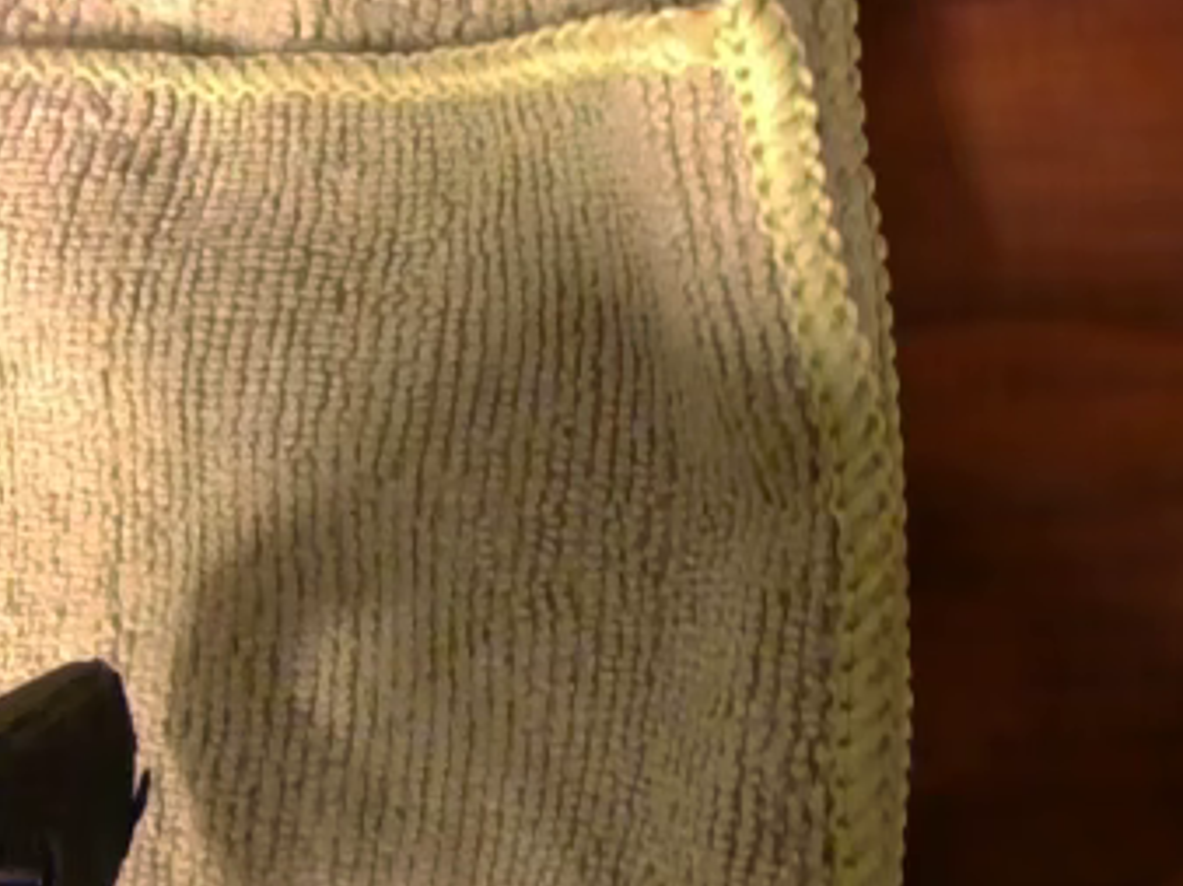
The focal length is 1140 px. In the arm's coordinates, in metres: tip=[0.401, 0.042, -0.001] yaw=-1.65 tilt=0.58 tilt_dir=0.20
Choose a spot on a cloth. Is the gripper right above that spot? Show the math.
Cloth: at (232, 292)
Spot straight below the gripper: (687, 754)
Offset right in the picture ≈ -0.048 m
Offset up in the picture ≈ 0.043 m
Picture right, in the arm's axes = (cos(yaw), sin(yaw)) = (cos(-1.65), sin(-1.65)) = (-0.079, -0.997)
Picture up, in the arm's axes = (-sin(yaw), cos(yaw)) = (0.997, -0.079)
Move = offset right × picture right + offset up × picture up = -0.048 × (-0.079, -0.997) + 0.043 × (0.997, -0.079) = (0.047, 0.044) m
Target = tip + move = (0.401, 0.042) + (0.047, 0.044) = (0.448, 0.086) m
Distance to move = √(0.047² + 0.044²) = 0.064 m
Lined up (within 0.02 m)? 0.064 ≥ 0.02, so no
